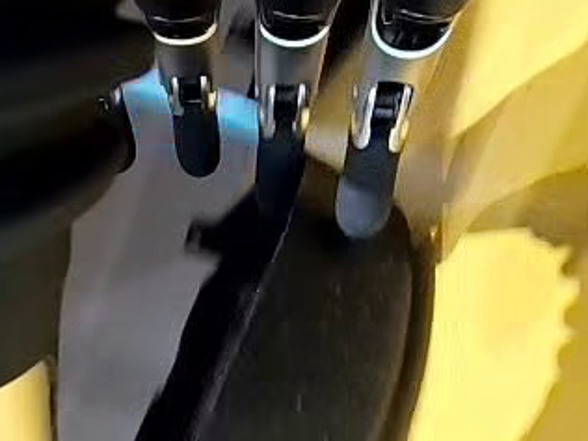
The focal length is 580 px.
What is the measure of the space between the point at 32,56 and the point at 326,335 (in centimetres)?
12.9

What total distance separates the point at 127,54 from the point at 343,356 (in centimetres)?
12.4

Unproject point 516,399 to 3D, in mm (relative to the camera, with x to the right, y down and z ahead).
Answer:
(54, 44, 143)

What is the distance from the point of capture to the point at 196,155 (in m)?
0.173

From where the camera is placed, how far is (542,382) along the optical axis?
13.8 cm

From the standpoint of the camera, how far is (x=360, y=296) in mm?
173

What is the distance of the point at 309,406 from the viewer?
160 millimetres

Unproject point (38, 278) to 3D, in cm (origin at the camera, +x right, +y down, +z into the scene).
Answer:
(-2.9, 0.7, 6.4)

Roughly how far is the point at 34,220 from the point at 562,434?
11.9cm

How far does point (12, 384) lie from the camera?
0.225ft

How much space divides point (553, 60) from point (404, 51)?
0.223 feet

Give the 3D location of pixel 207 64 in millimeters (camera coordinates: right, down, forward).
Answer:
(-23, -41, 156)

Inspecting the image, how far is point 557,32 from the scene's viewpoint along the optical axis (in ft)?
0.574

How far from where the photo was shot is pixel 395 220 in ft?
0.617

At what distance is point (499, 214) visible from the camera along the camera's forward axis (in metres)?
0.173

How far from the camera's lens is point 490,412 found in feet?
0.491

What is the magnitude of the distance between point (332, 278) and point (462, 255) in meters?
0.042
